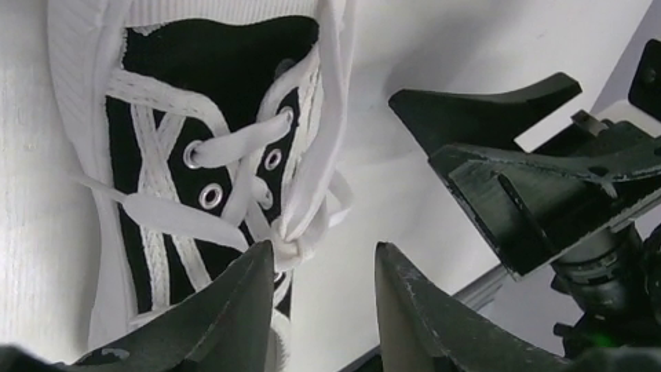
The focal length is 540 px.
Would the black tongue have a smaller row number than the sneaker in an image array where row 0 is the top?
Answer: No.
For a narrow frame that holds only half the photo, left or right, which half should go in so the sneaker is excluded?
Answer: Right.
